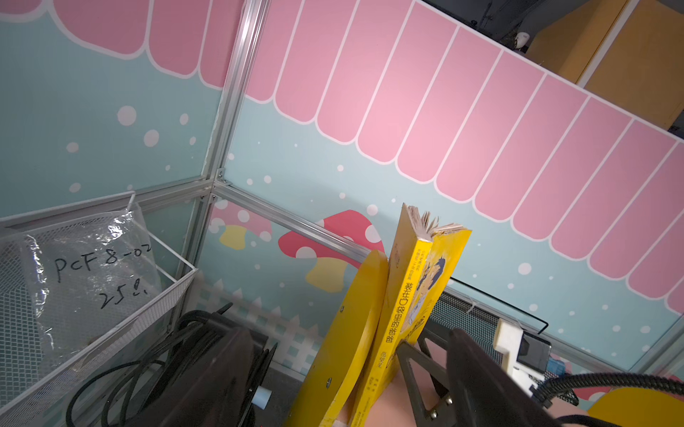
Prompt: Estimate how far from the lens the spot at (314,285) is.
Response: 66.9 cm

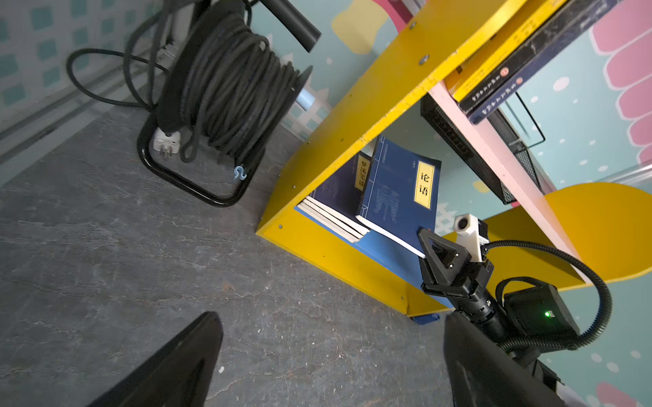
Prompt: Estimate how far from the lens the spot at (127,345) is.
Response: 29.2 cm

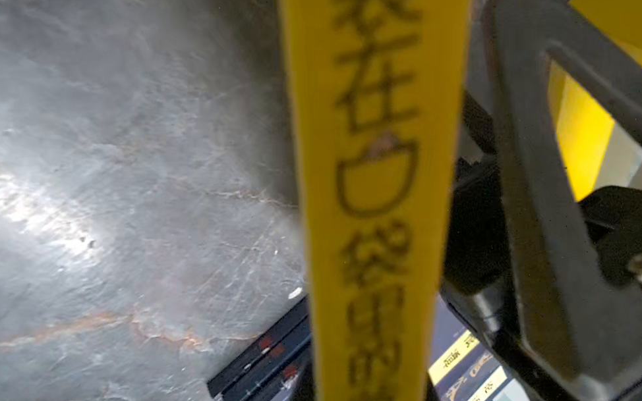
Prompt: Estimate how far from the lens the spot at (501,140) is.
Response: 10.3 cm

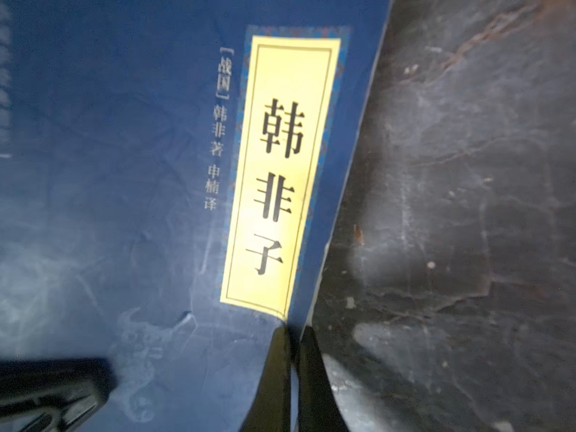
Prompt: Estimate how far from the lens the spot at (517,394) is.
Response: 6.8 cm

